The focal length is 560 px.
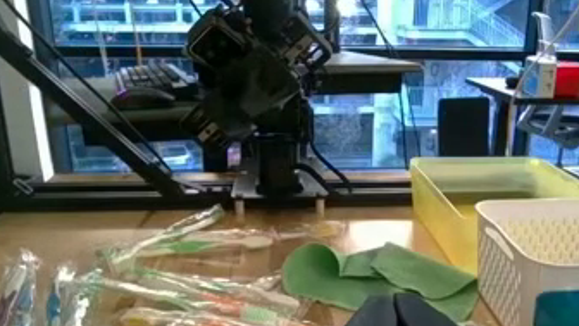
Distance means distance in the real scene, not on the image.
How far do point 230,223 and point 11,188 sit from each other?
27.9 cm

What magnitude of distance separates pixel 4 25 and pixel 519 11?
3349 mm

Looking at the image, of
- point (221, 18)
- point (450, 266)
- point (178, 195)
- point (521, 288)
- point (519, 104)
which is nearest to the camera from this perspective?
point (521, 288)

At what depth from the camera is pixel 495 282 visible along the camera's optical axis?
17.64 inches

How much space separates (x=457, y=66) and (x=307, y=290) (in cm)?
323.7

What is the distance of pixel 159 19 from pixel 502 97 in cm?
208.2

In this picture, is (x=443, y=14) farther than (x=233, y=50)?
Yes

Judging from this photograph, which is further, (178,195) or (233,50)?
(178,195)

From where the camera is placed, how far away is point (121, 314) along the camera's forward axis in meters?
0.471

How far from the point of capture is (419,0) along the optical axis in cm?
346.0

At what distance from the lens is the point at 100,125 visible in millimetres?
729

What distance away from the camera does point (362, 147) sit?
3.446m

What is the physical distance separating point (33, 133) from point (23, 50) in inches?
99.62

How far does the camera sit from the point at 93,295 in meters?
0.491

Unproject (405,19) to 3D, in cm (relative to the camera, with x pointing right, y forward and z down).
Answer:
(72.4, 348.2, -87.3)

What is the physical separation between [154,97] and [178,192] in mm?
424

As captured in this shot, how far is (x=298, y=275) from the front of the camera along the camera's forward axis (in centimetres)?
52.4

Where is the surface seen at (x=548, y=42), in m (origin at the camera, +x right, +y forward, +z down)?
(1.595, 3.365, -0.740)

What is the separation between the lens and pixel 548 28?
3360 mm

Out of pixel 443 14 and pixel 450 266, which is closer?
pixel 450 266

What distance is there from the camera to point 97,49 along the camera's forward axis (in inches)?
139.84

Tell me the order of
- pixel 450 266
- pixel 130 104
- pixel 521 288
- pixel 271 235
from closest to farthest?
1. pixel 521 288
2. pixel 450 266
3. pixel 271 235
4. pixel 130 104

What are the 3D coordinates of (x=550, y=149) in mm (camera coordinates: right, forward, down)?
(1658, 3420, -90)
